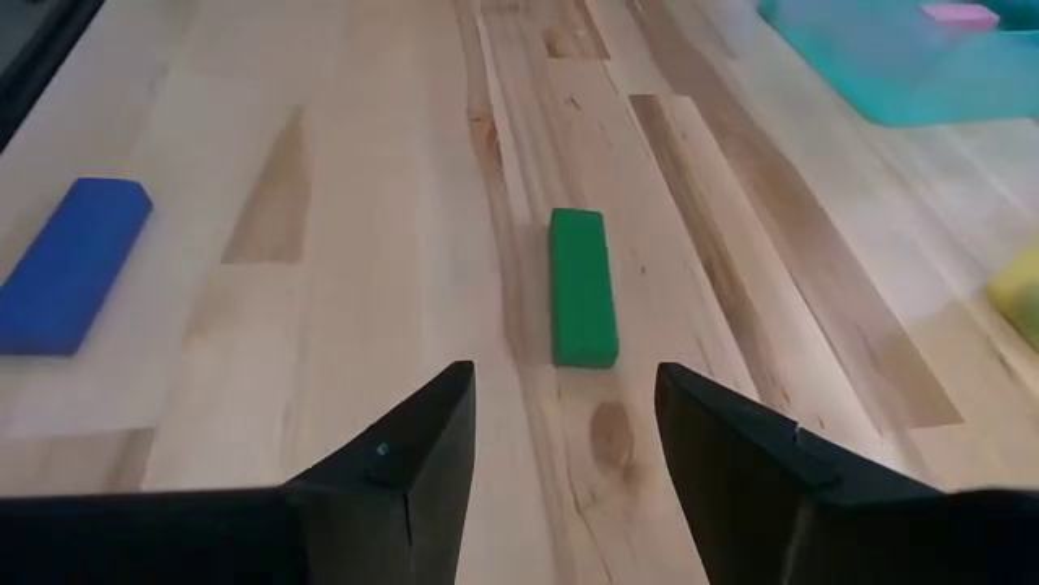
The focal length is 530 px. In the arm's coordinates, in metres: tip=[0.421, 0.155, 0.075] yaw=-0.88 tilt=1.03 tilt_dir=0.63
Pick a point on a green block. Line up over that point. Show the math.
Green block: at (582, 309)
Spot straight below the gripper: (537, 506)
Error right in the image ≈ 0.017 m
Error up in the image ≈ 0.072 m
Image right, in the arm's axes = (cos(yaw), sin(yaw)) = (cos(-0.88), sin(-0.88)) = (0.637, -0.771)
Image up, in the arm's axes = (-sin(yaw), cos(yaw)) = (0.771, 0.637)
Move = error right × image right + error up × image up = 0.017 × (0.637, -0.771) + 0.072 × (0.771, 0.637) = (0.066, 0.033) m
New position = tip + move = (0.421, 0.155) + (0.066, 0.033) = (0.487, 0.188) m
Distance to move = √(0.066² + 0.033²) = 0.074 m
Lined up before the move (within 0.02 m)? 0.074 ≥ 0.02, so no
